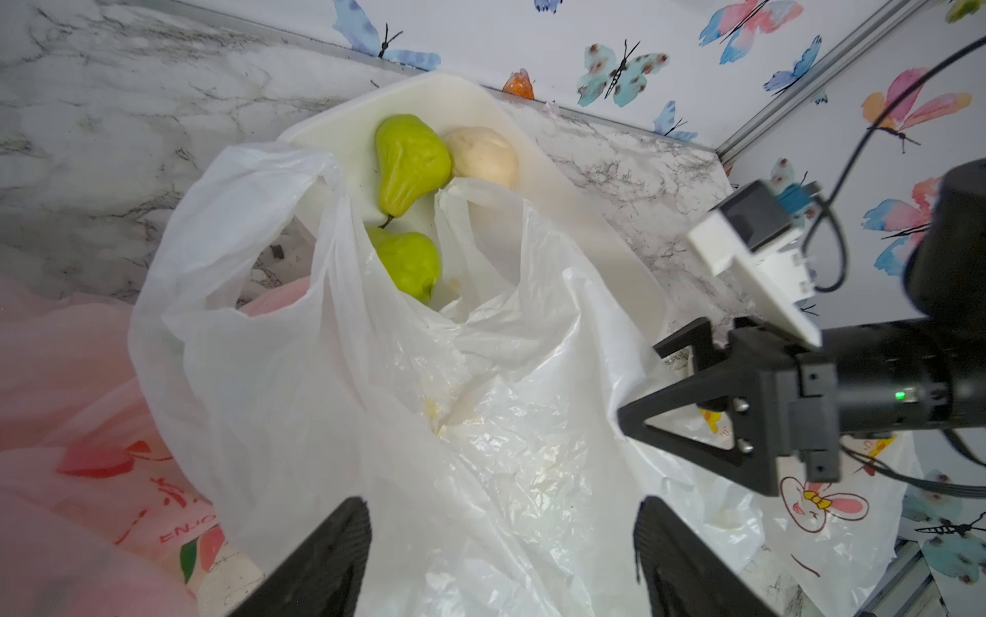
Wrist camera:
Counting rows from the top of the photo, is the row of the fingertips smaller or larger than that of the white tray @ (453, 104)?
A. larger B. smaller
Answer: A
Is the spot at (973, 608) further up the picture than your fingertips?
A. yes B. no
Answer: B
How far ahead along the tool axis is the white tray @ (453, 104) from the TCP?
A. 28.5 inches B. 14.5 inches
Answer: B
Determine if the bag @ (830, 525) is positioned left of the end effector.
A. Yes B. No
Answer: B
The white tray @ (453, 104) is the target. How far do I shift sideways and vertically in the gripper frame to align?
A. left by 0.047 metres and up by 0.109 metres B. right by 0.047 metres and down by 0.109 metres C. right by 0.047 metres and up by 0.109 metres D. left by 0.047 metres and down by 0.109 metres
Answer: A
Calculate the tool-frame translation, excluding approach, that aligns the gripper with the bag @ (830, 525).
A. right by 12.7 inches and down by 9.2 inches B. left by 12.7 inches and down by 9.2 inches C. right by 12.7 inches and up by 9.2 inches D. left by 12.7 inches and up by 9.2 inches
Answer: A
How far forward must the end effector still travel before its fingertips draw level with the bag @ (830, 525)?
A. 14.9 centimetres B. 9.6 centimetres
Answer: A
